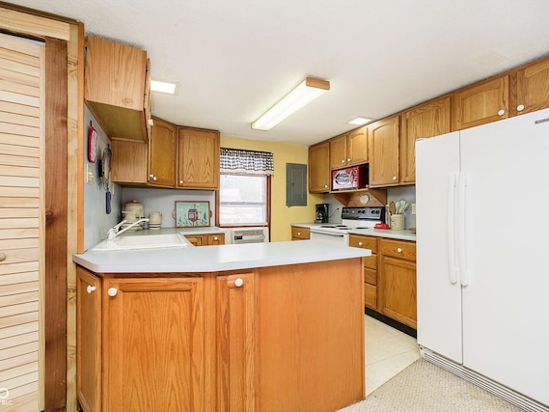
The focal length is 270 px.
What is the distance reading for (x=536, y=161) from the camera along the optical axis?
1.45m

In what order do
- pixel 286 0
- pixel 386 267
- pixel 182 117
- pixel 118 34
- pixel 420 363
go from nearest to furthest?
pixel 286 0, pixel 118 34, pixel 420 363, pixel 386 267, pixel 182 117

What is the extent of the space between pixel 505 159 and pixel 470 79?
99 centimetres

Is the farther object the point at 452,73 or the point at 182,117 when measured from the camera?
the point at 182,117

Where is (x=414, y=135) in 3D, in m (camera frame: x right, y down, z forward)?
(1.44, -0.72, 2.74)

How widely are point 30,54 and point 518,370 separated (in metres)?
3.13

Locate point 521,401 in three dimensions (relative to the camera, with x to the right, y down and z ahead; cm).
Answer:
(141, 111, 150)

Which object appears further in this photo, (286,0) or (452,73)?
(452,73)

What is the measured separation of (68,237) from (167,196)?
233 cm

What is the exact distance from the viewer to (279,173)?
14.5ft

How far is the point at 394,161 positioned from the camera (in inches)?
117

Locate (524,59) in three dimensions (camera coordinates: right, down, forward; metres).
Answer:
(1.75, -1.03, 1.85)

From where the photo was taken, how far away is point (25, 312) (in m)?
1.40

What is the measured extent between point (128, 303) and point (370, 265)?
2377mm

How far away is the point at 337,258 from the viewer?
4.60 ft

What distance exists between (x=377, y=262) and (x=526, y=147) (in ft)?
5.34

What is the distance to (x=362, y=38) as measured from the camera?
5.45 feet

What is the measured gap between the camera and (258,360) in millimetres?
1277

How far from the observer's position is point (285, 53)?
1.85 m

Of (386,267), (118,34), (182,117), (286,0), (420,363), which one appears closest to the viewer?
(286,0)

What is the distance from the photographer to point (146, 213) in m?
3.61

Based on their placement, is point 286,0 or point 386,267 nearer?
point 286,0

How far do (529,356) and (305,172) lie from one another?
3565 mm
